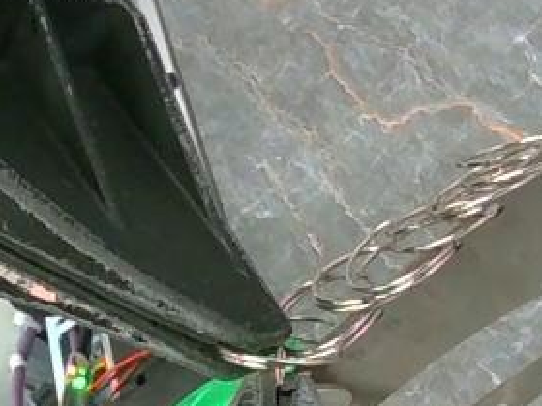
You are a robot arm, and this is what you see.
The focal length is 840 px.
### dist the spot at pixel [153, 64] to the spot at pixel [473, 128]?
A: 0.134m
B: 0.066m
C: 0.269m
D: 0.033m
C: 0.269m

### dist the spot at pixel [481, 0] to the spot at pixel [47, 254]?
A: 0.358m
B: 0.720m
A: 0.358m

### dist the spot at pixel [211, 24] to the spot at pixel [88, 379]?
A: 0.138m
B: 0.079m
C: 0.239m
C: 0.239m

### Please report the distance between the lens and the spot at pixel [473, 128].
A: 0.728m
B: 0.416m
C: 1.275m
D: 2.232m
B: 0.416m

